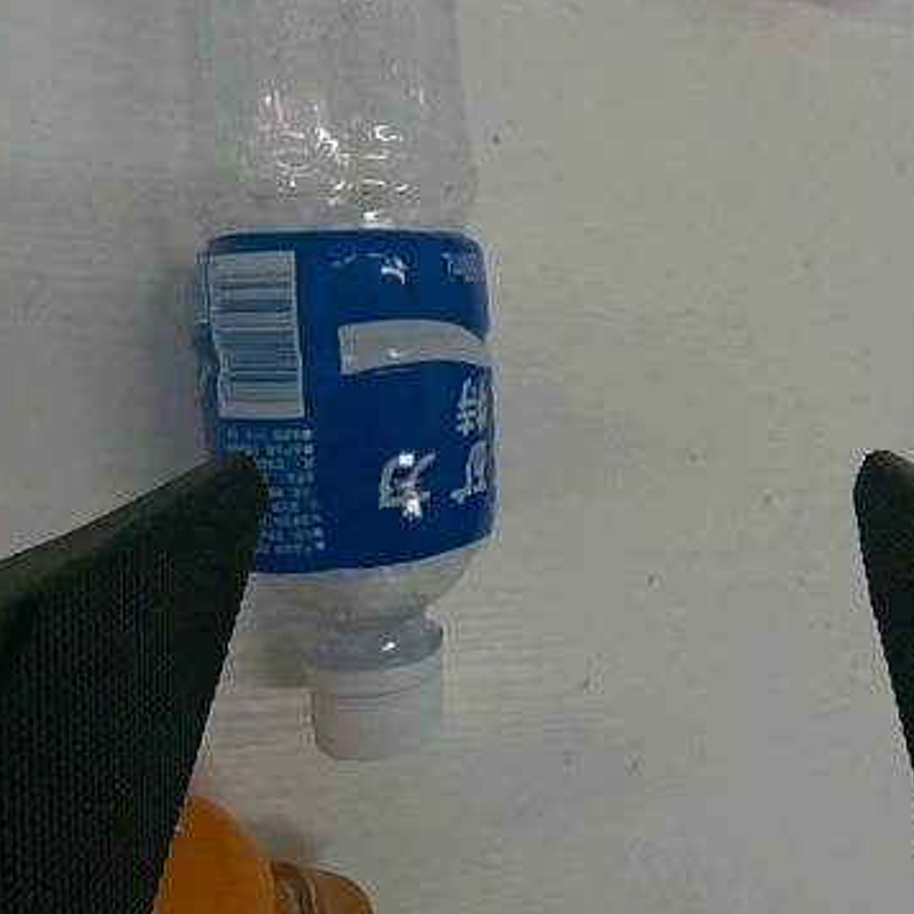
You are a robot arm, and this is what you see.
Question: In the wrist camera's frame, what's the left/right, up/down and forward/back translation from the blue label at (341, 339) to the orange bottle at (229, 902)?
A) left 2 centimetres, down 11 centimetres, back 0 centimetres
B) left 2 centimetres, up 11 centimetres, back 0 centimetres
C) right 2 centimetres, down 11 centimetres, back 0 centimetres
D) right 2 centimetres, up 11 centimetres, back 0 centimetres
Answer: A

Question: Which side of the frame should the blue-labelled bottle at (341, 280) be slid toward to align with the gripper?
A) left
B) right
Answer: B

Question: vertically in the picture, does the blue-labelled bottle at (341, 280) go down or up to reach the orange bottle at (229, 902)?
A) down
B) up
Answer: A

Question: Would the gripper's fingertips be past the blue-labelled bottle at (341, 280) after a 11 centimetres push forward?
A) No
B) Yes
Answer: B

